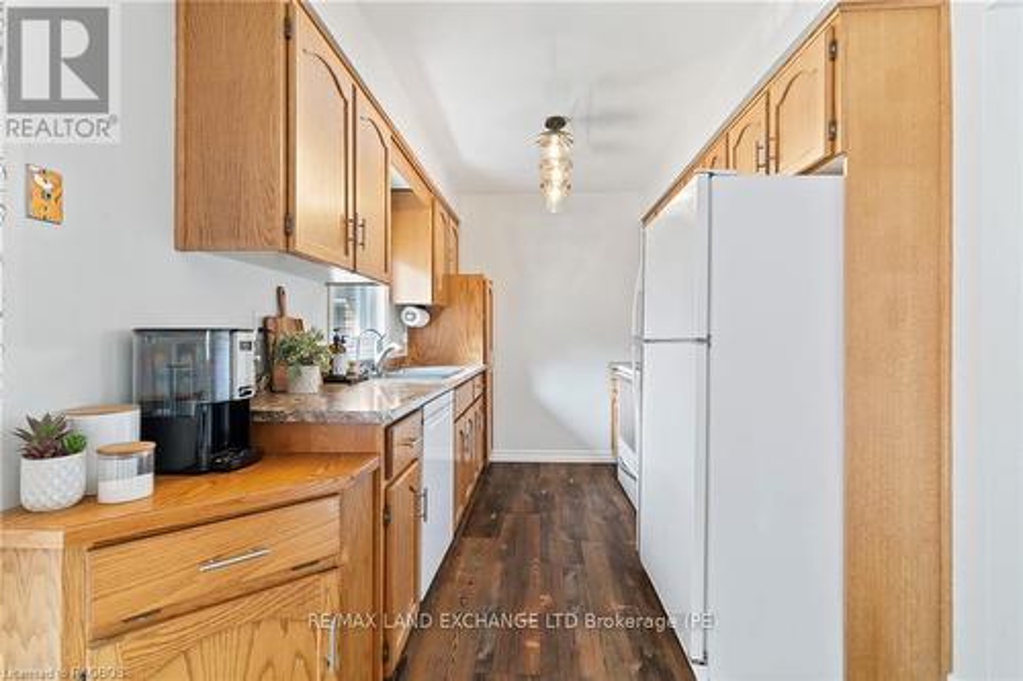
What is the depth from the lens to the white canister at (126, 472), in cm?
97.9
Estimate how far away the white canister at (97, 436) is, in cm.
104.5
